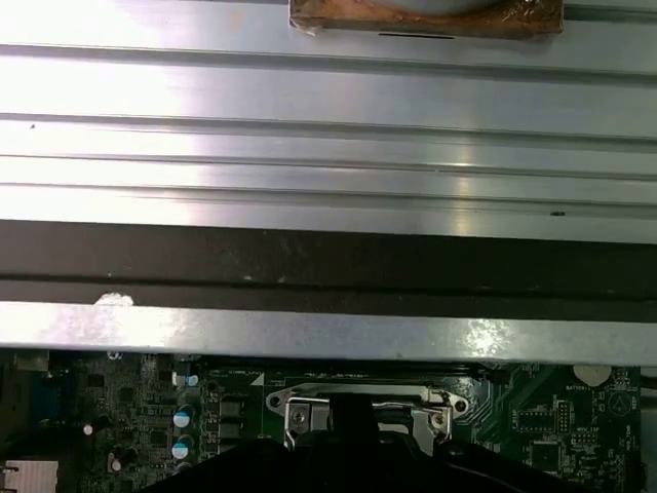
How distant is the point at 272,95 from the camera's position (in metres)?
0.237

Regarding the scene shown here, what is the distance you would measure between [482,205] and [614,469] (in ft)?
0.507

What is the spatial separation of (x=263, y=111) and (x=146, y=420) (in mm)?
178

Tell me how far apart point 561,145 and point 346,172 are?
13.1cm

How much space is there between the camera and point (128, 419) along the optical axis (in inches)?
7.97

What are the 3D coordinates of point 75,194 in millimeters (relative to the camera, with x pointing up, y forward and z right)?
(32, 232, -144)

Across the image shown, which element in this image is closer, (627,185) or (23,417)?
(23,417)

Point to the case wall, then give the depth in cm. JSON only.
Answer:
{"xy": [329, 257], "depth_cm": 5.9}

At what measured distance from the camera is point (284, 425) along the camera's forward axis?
200mm

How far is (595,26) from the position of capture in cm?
24.2

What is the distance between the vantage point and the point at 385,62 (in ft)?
0.783

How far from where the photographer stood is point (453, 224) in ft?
0.795

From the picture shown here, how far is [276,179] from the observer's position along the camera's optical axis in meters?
0.240

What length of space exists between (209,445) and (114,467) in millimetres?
44

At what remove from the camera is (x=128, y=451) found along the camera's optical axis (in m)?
0.199

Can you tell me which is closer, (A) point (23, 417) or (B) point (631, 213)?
(A) point (23, 417)

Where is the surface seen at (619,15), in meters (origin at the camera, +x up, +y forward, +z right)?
(0.141, 0.243, 0.176)

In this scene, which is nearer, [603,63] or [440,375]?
[440,375]
